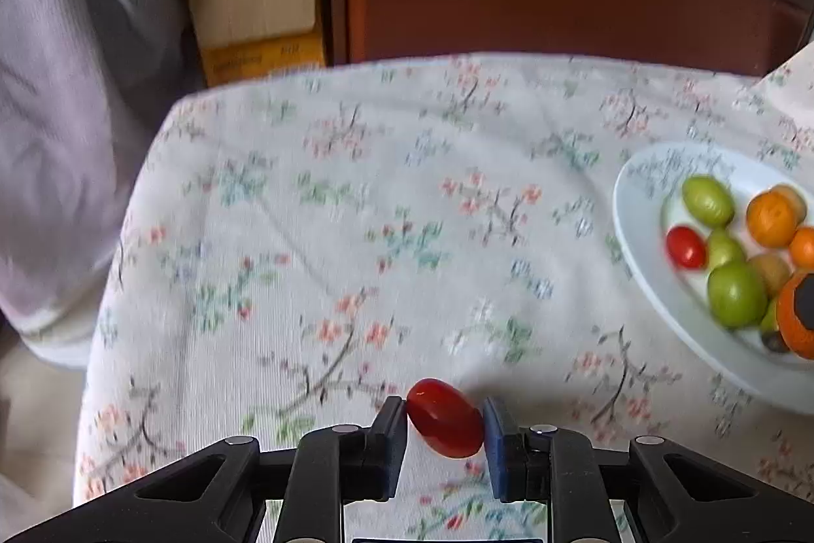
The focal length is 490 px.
Q: Work out how long the red cherry tomato @ [449, 424] is. Tell me briefly.
A: About 2.9 centimeters, I think.
Q: Width of the red cherry tomato @ [449, 424] greater than 4.4 centimeters?
A: Nope.
Q: How far is the red cherry tomato @ [449, 424] from me, looking through this camera? Answer in a sentence.
A: The camera is 14.7 centimeters from the red cherry tomato @ [449, 424].
